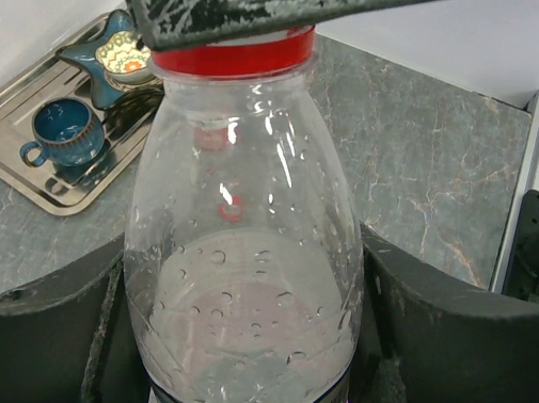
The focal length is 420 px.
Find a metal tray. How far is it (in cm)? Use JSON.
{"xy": [3, 135], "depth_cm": 59.7}
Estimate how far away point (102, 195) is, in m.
0.55
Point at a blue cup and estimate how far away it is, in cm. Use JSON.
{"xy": [62, 125], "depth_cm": 56.8}
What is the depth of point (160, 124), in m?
0.09
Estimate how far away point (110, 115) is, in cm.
62.3
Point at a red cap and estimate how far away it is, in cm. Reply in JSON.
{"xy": [233, 55], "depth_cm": 7.2}
